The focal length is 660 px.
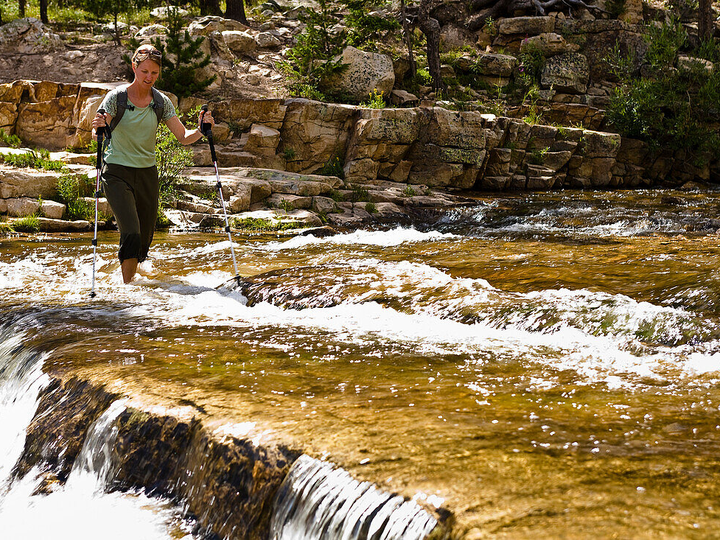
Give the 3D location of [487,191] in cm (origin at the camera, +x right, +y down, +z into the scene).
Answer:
(376, -230, 1945)

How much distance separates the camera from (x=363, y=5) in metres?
23.3

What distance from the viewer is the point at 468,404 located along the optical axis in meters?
3.72

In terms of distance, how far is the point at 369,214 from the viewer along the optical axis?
1492 cm

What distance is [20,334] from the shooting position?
18.7 ft

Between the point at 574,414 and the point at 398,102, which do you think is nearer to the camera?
the point at 574,414

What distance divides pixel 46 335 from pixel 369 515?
390 cm

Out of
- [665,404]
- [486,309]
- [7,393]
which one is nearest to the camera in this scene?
[665,404]

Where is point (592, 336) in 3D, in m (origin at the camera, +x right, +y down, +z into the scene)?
(1.89, 0.54, 5.38)

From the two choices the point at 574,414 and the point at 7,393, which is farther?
the point at 7,393

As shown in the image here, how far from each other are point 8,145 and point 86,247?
8.07 metres

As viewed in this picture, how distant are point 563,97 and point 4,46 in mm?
19915

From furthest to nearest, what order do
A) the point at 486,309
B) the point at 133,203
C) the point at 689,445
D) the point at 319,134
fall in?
the point at 319,134, the point at 133,203, the point at 486,309, the point at 689,445

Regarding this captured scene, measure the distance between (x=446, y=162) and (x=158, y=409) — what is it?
15931 millimetres

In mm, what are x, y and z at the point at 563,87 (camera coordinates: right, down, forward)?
(7823, -7030, 25392)

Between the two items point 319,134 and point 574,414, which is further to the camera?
point 319,134

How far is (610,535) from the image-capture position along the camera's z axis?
2.27 meters

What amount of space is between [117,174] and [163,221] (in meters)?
6.40

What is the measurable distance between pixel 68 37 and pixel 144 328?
2149cm

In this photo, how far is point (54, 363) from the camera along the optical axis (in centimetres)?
481

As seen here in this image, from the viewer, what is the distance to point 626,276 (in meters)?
6.66

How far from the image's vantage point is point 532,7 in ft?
92.2

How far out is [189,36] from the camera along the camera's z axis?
20.7 meters
